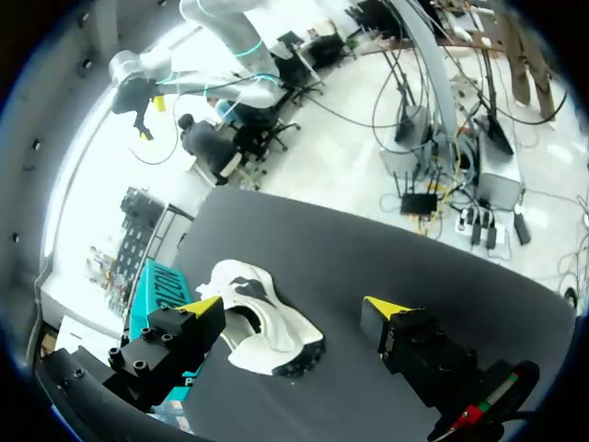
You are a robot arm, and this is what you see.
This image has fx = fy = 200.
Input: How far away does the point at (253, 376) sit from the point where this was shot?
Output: 26.4 cm
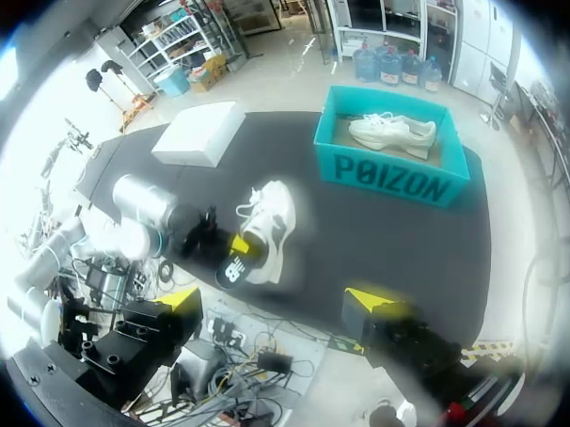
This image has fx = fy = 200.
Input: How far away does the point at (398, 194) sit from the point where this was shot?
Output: 48.9 cm
